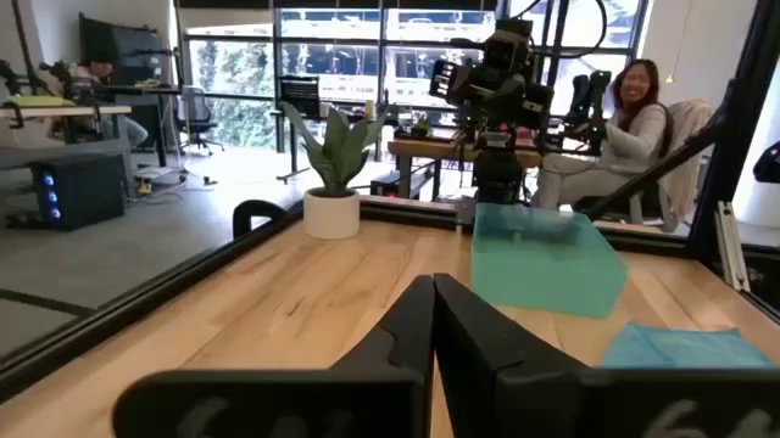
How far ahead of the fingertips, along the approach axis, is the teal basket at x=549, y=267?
34.1 centimetres.
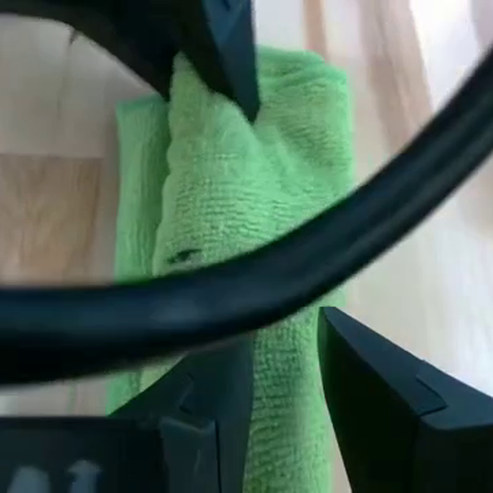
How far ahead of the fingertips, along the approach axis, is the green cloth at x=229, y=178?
2.2 centimetres.
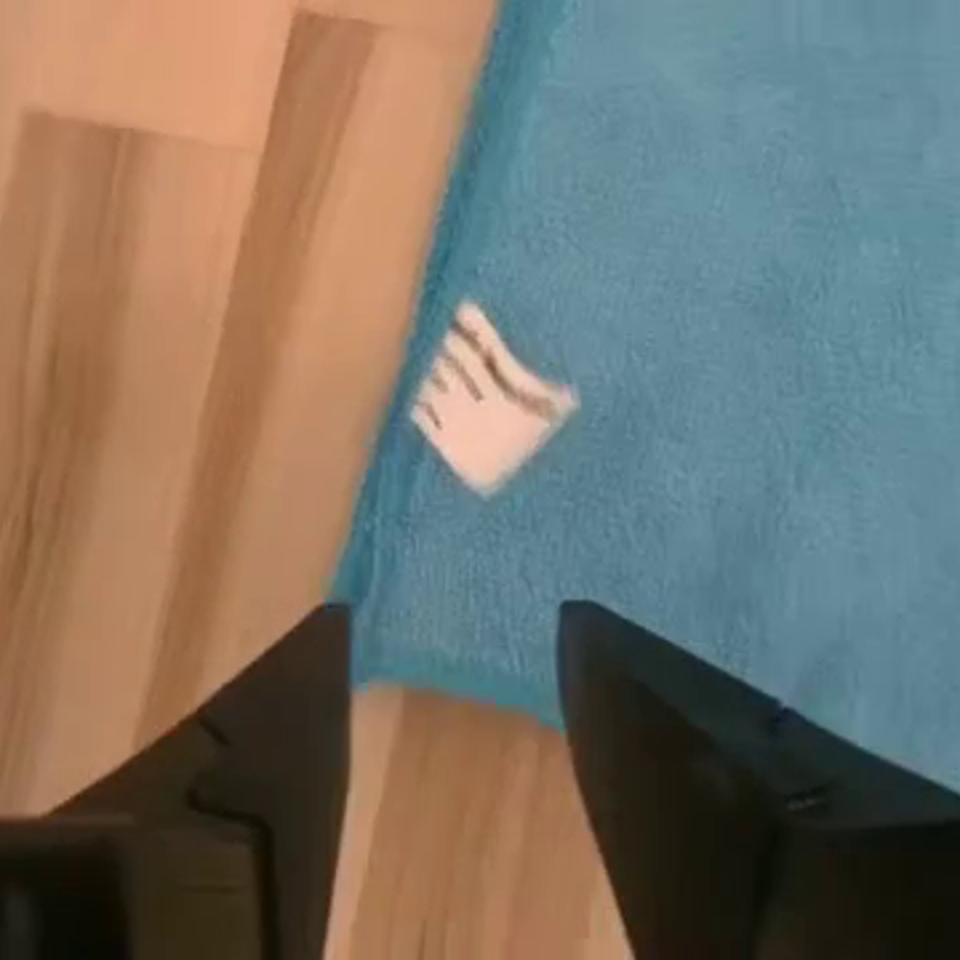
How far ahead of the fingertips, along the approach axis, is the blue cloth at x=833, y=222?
4.8 centimetres.
